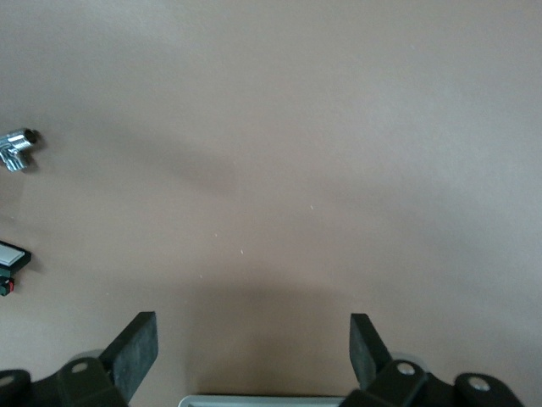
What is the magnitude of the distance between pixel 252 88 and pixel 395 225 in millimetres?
217

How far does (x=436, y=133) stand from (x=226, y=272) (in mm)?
280

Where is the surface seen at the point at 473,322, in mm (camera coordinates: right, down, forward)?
(256, 147, 416)

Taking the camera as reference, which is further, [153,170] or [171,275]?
[171,275]

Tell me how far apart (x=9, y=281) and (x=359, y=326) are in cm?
43.4

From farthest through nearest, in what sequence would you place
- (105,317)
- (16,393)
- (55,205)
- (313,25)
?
(105,317)
(55,205)
(313,25)
(16,393)

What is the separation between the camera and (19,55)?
0.320m

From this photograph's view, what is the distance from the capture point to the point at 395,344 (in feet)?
1.397

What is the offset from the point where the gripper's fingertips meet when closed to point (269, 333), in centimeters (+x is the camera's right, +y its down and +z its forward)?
(0.5, 10.0, 25.6)

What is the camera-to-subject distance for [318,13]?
0.307m

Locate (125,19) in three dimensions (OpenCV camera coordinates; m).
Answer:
(-0.141, -0.178, 0.310)

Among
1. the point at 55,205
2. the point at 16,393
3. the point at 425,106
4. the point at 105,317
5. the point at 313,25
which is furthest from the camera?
the point at 105,317

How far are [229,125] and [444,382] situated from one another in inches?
11.47

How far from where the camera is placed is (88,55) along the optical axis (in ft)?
1.047

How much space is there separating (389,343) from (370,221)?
0.175 metres

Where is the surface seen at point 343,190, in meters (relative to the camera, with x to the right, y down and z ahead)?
(0.077, -0.018, 0.361)

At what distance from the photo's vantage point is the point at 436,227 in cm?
37.5

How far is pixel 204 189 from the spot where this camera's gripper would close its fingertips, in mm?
223

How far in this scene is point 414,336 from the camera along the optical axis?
0.422 metres

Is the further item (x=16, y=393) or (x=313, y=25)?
(x=313, y=25)

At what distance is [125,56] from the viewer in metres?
0.319

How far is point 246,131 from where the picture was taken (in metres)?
0.342

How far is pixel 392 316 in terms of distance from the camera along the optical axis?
0.412 m

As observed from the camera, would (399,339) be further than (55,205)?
Yes

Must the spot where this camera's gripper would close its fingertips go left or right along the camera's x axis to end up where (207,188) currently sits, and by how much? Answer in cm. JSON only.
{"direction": "left", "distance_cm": 6.3}

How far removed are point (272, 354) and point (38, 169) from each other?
0.354 metres

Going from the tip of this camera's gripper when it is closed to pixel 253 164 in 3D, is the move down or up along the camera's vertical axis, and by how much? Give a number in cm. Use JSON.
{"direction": "up", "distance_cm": 10.7}
